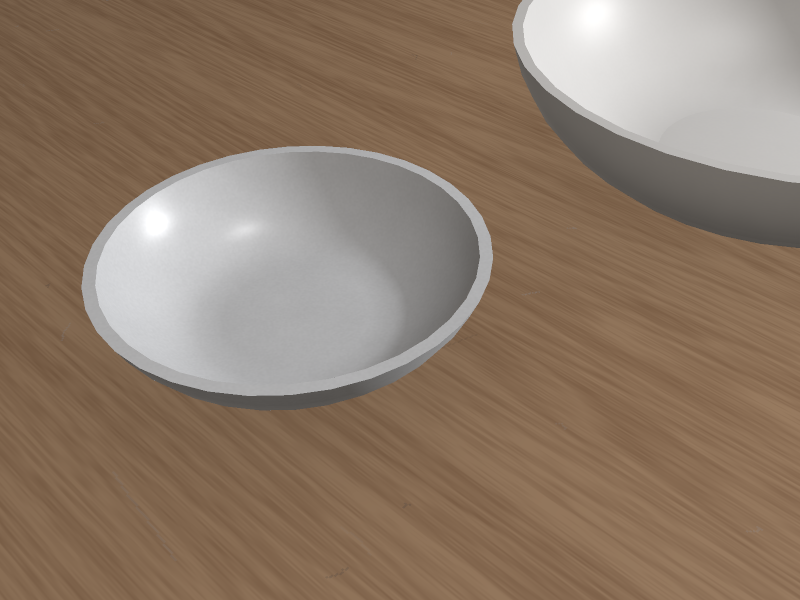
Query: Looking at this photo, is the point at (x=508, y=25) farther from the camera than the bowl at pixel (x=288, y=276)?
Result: Yes
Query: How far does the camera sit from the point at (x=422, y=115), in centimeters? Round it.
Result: Roughly 32 centimetres
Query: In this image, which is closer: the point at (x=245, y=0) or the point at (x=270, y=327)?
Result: The point at (x=270, y=327)
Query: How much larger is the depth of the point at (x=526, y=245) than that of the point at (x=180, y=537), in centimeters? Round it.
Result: Roughly 7 centimetres
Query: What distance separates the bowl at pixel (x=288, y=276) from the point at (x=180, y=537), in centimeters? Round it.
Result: Roughly 8 centimetres
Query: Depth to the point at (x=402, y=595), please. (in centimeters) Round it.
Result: Roughly 18 centimetres
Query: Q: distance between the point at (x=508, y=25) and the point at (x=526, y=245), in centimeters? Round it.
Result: Roughly 14 centimetres
